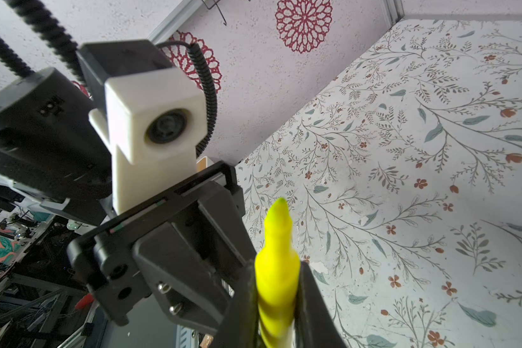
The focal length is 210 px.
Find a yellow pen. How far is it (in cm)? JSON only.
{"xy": [276, 262], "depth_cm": 6.9}
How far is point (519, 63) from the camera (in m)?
0.336
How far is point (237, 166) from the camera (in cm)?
67.8
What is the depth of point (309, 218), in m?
0.402
